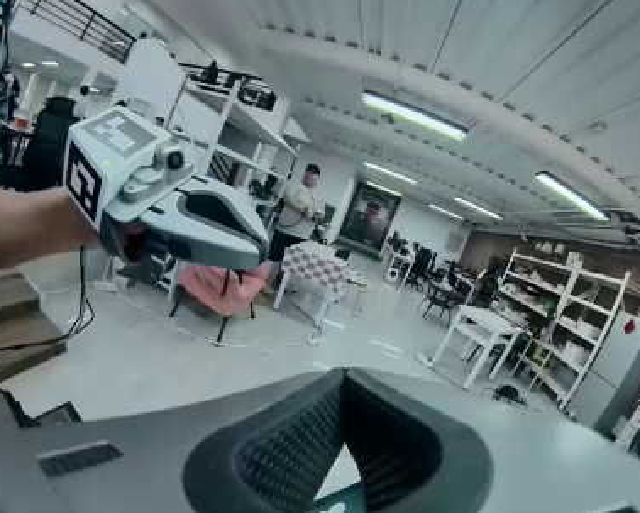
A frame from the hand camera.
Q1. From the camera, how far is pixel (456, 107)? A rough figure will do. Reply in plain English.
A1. Depth: 248 cm.

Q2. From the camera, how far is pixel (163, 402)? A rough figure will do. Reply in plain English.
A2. Depth: 147 cm.

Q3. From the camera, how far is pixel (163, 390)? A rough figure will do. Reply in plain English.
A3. Depth: 157 cm.

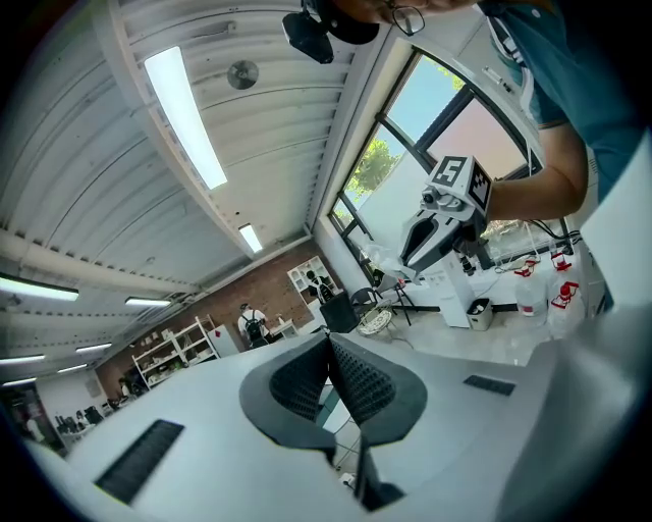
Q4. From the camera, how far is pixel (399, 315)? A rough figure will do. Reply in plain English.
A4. Depth: 298 cm.

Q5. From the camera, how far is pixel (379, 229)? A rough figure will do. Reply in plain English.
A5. Depth: 331 cm.

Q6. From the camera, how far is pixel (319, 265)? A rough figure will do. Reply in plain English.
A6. Depth: 544 cm.

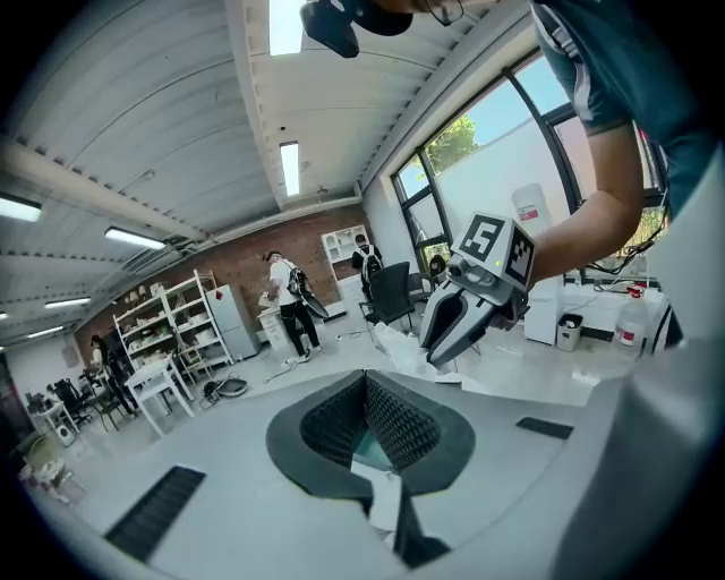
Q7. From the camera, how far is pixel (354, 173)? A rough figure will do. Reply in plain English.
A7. Depth: 374 cm.

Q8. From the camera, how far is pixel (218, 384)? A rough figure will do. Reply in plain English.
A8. Depth: 204 cm.

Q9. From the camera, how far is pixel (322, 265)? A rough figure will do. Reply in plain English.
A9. Depth: 453 cm.

